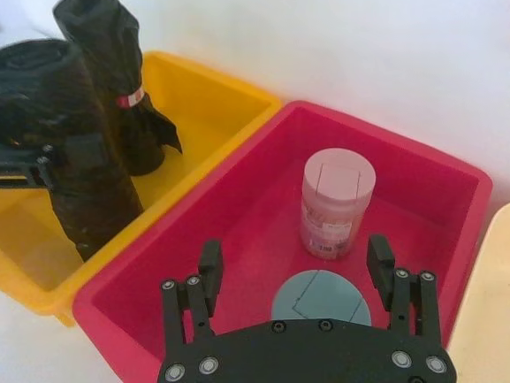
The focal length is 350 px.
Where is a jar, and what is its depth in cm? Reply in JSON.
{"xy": [338, 180], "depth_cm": 23.7}
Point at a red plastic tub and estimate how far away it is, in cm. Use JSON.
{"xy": [430, 201], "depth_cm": 29.3}
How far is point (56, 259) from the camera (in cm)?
27.5
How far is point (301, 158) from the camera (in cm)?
34.5
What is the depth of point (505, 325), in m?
0.251
